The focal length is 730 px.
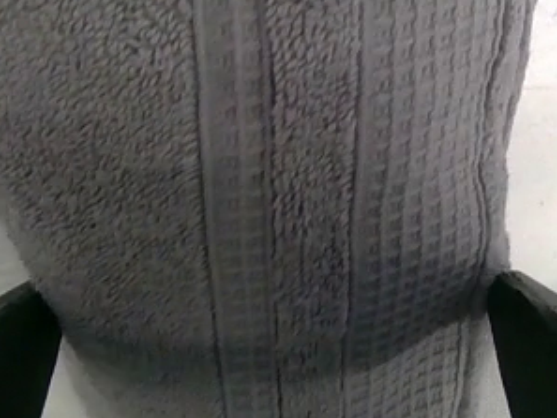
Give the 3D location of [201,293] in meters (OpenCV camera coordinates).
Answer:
(-0.013, 0.014, 0.125)

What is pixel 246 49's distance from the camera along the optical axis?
0.320 feet

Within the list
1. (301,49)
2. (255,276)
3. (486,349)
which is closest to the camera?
(301,49)

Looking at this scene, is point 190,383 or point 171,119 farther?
point 190,383

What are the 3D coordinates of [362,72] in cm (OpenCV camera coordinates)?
(1.2, -1.9, 10.1)

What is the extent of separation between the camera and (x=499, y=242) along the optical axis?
13.7 cm

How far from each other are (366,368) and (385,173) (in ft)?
0.14

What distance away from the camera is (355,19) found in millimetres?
96

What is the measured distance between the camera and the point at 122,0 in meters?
0.09

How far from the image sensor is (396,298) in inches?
5.07

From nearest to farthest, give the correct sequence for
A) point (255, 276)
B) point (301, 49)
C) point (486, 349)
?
point (301, 49) < point (255, 276) < point (486, 349)

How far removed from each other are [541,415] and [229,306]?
0.177 ft

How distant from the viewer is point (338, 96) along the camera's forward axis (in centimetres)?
10.3

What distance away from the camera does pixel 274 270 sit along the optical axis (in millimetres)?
121

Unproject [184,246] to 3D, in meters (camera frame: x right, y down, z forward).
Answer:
(-0.015, 0.006, 0.119)

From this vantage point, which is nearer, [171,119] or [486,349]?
[171,119]

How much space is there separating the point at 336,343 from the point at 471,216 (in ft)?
0.11

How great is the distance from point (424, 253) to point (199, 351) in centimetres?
4.4

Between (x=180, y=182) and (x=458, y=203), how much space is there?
0.152 feet

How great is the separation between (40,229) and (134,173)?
0.072 ft

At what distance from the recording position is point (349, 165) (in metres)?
0.11

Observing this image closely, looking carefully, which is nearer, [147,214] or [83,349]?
[147,214]

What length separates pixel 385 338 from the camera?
0.13 metres
